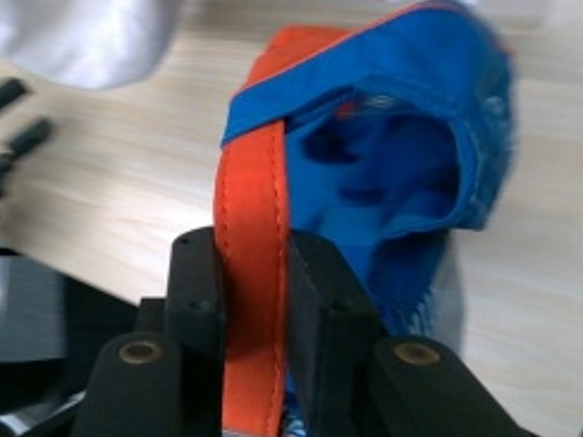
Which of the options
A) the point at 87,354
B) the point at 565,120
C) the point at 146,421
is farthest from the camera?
the point at 87,354

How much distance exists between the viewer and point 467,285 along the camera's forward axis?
326 millimetres

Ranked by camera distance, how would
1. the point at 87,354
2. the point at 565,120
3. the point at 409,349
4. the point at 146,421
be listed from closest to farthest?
the point at 146,421
the point at 409,349
the point at 565,120
the point at 87,354

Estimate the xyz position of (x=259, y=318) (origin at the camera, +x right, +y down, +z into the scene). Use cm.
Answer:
(-0.6, 1.9, 9.8)

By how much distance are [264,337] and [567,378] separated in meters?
0.272

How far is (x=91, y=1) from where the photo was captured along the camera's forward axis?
22.3cm

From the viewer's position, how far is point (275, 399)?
0.104 m

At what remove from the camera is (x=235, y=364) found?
0.332 feet

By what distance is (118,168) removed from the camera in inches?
16.80

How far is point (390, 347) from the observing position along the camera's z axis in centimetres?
7.5

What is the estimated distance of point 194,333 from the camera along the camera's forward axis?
74 mm

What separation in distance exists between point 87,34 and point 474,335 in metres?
0.273

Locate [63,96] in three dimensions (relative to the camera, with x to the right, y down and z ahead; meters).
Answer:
(-0.205, -0.110, 0.444)

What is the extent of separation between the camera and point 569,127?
0.298 meters

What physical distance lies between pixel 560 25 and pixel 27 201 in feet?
1.451

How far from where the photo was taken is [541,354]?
316mm

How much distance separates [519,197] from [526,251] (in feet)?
0.101

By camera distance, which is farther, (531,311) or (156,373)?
(531,311)

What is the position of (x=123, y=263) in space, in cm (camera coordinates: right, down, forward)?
(-14.6, 3.9, 43.4)

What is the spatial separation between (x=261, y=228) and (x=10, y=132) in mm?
474

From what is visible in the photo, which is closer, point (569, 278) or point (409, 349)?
point (409, 349)

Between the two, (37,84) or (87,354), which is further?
(87,354)

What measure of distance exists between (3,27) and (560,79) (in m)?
0.276
